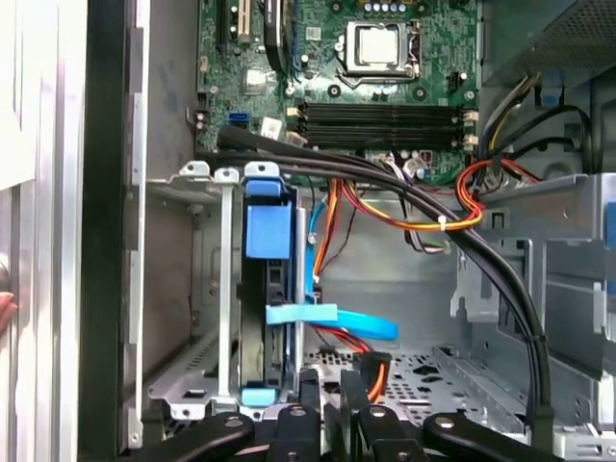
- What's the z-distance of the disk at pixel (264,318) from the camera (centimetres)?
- About 19.7cm.
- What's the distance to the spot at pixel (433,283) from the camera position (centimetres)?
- Estimated at 34.9cm.
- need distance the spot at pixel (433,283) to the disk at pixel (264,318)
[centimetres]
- Estimated: 20.5cm.
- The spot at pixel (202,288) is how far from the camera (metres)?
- Roughly 0.345m from the viewpoint.
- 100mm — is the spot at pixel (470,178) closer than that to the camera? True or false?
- False.
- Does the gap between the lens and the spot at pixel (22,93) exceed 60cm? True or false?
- False.
